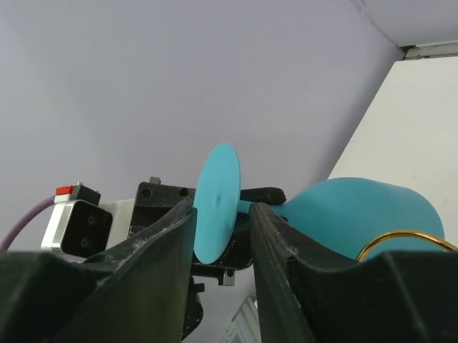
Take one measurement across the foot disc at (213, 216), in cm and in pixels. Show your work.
Physical size ≈ 7.2 cm
Endpoints: (206, 264), (226, 143)
Apparent size = √((226 - 206)² + (264 - 143)²) = 123 px
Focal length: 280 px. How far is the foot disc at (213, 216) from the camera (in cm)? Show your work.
Distance from the camera = focal length × physical size / apparent size = 280 × 7.2 / 123 = 16.4 cm
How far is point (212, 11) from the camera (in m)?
0.530
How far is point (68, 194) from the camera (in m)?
0.223
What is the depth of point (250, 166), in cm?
65.9
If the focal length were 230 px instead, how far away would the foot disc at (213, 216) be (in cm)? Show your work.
Distance from the camera = focal length × physical size / apparent size = 230 × 7.2 / 123 = 13.5 cm
